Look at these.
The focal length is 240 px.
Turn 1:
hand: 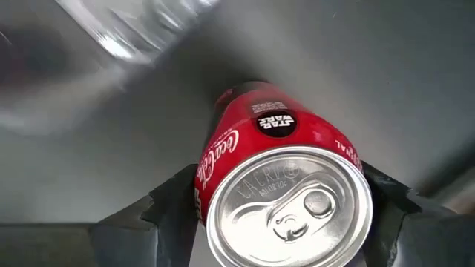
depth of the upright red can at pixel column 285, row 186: 7.6 centimetres
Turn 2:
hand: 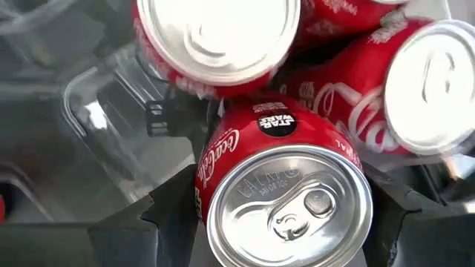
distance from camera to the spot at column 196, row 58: 8.4 centimetres
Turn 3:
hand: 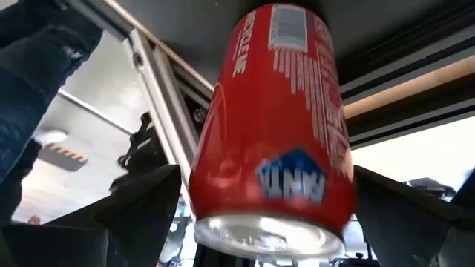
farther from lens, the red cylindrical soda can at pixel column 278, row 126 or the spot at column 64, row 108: the spot at column 64, row 108
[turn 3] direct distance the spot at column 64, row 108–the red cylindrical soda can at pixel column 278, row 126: 161.5 centimetres
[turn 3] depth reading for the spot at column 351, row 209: 8.2 centimetres
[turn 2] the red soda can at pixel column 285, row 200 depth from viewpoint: 7.0 centimetres
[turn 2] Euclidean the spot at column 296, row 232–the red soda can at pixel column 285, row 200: 1.1 centimetres
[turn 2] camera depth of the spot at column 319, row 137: 7.1 centimetres
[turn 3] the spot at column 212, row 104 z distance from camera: 10.5 centimetres
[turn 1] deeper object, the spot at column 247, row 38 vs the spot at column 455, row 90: the spot at column 455, row 90
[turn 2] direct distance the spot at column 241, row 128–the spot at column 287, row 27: 4.2 centimetres
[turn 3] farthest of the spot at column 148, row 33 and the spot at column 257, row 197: the spot at column 148, row 33
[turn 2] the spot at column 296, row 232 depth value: 7.2 centimetres
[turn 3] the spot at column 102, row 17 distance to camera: 15.8 centimetres
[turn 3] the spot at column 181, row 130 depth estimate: 16.2 centimetres
